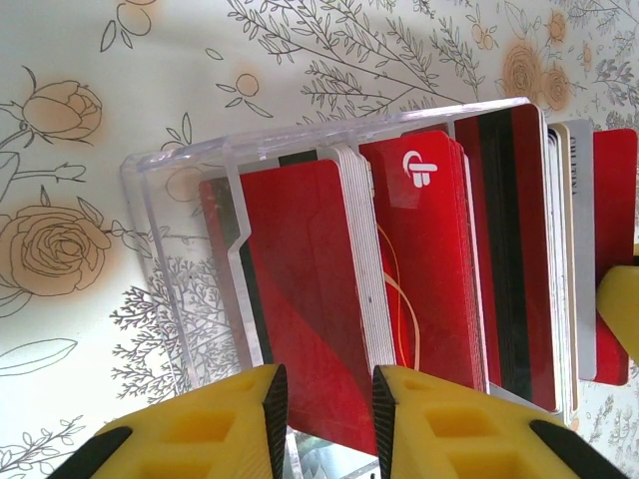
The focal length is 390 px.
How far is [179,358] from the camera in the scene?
0.132m

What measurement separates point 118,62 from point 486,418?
13.3 centimetres

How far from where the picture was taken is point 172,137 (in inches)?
4.96

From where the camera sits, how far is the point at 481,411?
0.221ft

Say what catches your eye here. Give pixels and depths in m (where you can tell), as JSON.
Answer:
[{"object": "thin glossy red credit cards", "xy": [419, 279], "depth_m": 0.120}, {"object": "clear plastic box", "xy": [180, 249]}]

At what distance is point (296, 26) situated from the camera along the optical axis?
0.148m

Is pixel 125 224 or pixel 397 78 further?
pixel 397 78

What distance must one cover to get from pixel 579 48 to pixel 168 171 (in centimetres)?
29.4

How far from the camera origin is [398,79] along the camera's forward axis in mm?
179

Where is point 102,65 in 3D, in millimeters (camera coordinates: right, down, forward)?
(-65, -52, 114)

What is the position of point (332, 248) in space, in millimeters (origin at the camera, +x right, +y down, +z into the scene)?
(3, 2, 101)

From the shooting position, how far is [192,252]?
0.434 feet

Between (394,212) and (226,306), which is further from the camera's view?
(226,306)

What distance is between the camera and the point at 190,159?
0.130m

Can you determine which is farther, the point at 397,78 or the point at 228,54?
the point at 397,78

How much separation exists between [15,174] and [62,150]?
1.3cm

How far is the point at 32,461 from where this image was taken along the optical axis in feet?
0.365

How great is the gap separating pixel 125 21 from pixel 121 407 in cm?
12.0
